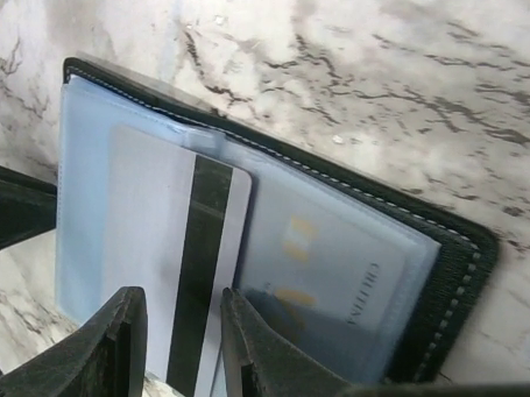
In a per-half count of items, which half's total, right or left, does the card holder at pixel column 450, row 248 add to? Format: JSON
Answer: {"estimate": "right"}
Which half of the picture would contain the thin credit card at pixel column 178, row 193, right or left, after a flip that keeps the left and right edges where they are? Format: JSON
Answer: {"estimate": "left"}
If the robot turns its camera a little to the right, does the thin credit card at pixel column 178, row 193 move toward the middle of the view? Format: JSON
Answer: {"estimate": "no"}
